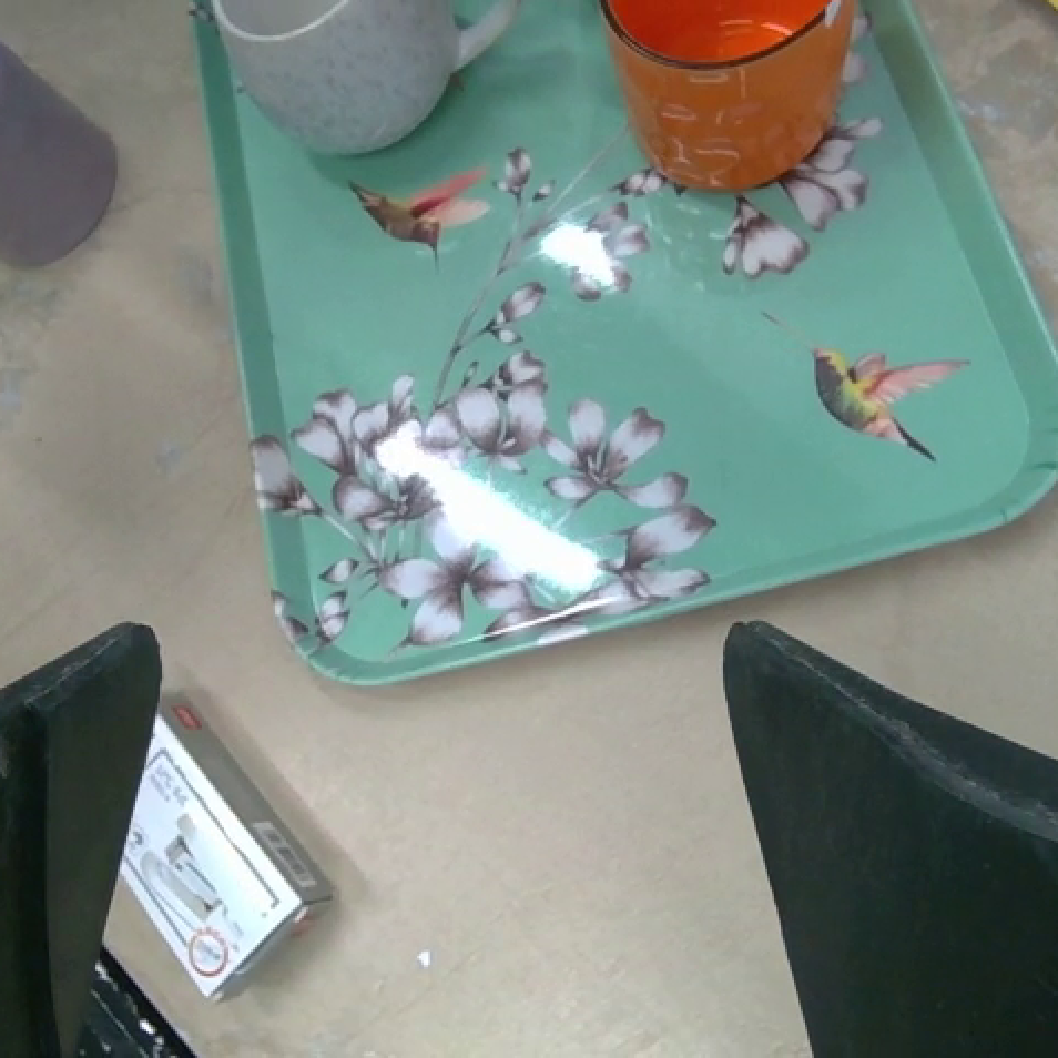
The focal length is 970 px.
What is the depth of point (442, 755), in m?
0.39
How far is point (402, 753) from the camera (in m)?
0.39
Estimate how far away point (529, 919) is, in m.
0.36
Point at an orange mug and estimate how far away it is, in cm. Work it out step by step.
Location: (726, 83)
Endpoints: (624, 93), (839, 93)
Size in pixels = 839 − 624 = 215 px
True size ≈ 7.8 cm
Distance from the camera = focal length × true size ÷ size in pixels = 970 × 7.8 ÷ 215 = 35.2 cm
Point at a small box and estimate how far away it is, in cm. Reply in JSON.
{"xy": [214, 859], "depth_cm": 36.9}
